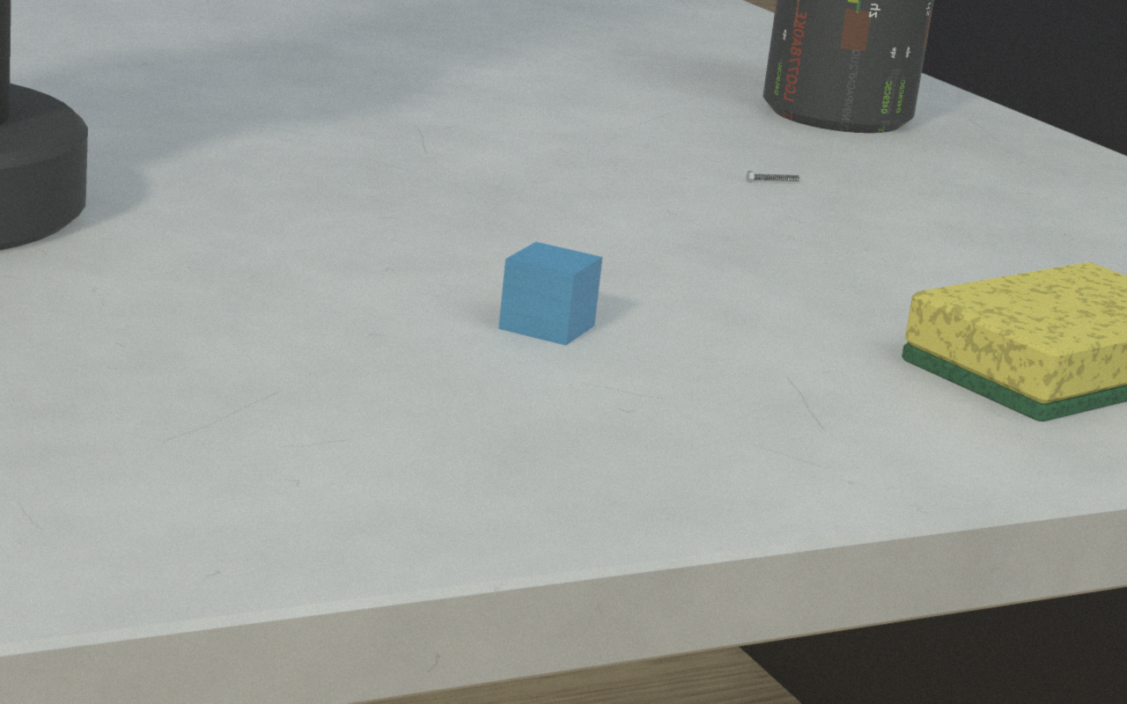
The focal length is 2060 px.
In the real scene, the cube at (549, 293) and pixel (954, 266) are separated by 215 mm, point to point.
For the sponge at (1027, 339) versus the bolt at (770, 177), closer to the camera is the sponge.
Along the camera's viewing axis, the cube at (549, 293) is 688 mm out.
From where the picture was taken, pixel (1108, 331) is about 686 mm away.
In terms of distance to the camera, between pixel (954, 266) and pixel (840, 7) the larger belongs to pixel (840, 7).
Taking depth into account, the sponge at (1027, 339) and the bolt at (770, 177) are 266 mm apart.
